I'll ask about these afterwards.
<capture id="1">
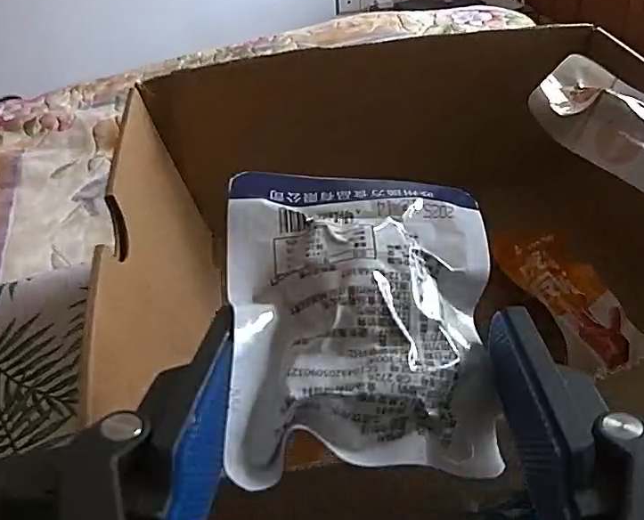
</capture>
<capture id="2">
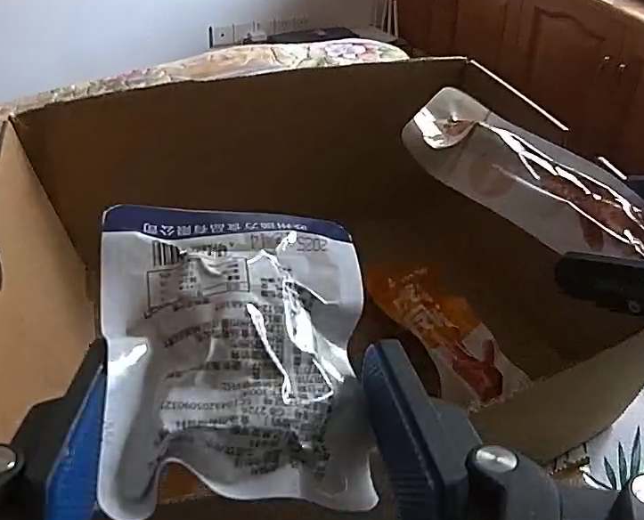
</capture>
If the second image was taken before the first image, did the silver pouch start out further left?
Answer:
Yes.
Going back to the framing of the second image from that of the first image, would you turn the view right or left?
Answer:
Right.
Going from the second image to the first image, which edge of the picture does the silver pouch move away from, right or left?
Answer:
Left.
